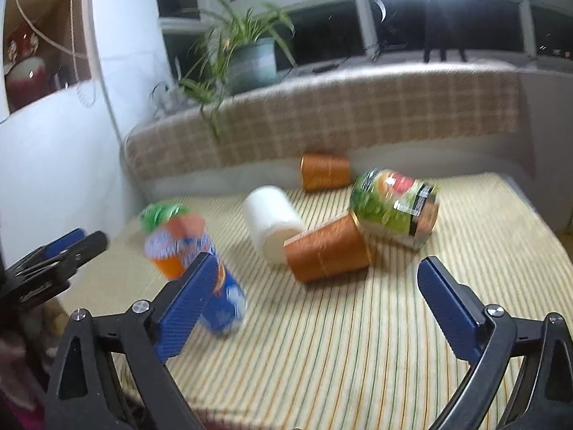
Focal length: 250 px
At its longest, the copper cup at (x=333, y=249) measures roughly 0.084 m.
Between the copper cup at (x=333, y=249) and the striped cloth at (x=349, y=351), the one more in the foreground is the striped cloth.
